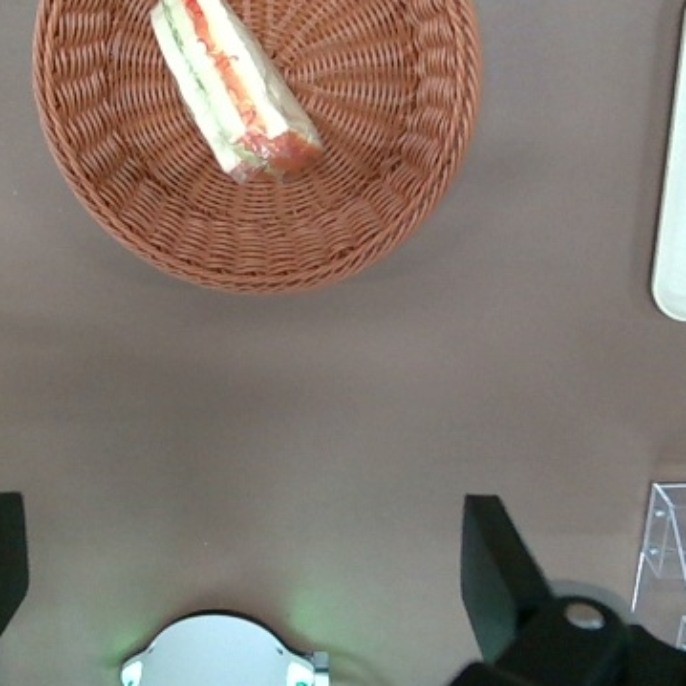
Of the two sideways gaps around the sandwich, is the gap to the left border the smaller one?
yes
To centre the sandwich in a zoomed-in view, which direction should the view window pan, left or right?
left
